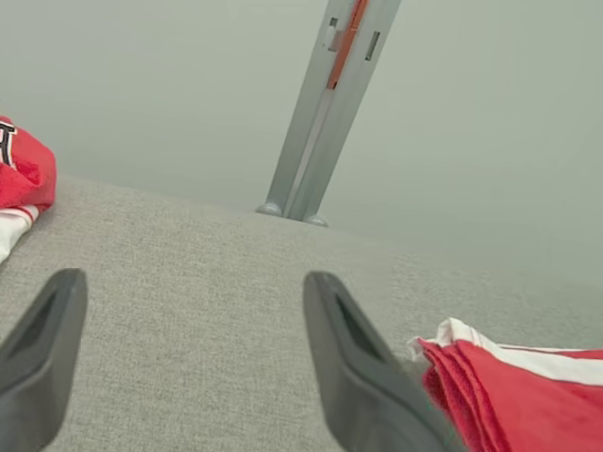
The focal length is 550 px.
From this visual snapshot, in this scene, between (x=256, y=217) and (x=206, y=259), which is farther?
(x=256, y=217)

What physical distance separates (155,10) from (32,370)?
67.2 cm

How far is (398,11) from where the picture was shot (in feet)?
2.33

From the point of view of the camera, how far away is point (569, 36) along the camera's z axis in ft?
2.49

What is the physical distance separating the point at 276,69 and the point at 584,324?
0.46 m

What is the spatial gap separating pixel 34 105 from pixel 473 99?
58.4cm

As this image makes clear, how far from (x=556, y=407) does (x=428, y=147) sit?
56.4cm

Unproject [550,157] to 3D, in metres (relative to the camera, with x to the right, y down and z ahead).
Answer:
(0.336, -0.093, 0.842)

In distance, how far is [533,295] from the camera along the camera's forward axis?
0.50 m

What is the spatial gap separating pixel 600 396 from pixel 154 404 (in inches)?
8.78

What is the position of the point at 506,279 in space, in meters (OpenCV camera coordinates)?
(0.173, 0.047, 0.513)

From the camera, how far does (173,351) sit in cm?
27.8

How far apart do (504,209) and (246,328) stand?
25.48 inches

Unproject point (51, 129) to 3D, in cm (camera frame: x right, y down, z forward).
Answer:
(-34.2, -13.8, 70.2)

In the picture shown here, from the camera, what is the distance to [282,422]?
0.861ft

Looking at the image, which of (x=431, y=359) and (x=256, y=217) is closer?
(x=431, y=359)

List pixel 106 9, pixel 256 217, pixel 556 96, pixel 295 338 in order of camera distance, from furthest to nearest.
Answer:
pixel 556 96 → pixel 106 9 → pixel 256 217 → pixel 295 338

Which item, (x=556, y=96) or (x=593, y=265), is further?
(x=593, y=265)

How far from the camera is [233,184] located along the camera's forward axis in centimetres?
79.4

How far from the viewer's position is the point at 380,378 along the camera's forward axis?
0.08 meters

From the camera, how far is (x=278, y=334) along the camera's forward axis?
1.052 ft

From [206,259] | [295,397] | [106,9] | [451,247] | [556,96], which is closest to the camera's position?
[295,397]

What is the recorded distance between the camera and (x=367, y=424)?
8.0 cm
